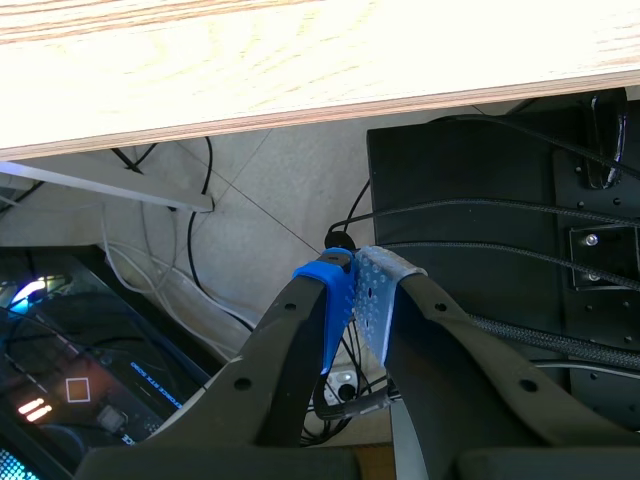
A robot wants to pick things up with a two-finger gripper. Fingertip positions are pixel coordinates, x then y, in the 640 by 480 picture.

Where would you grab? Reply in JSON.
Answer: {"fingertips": [[395, 194], [400, 224]]}

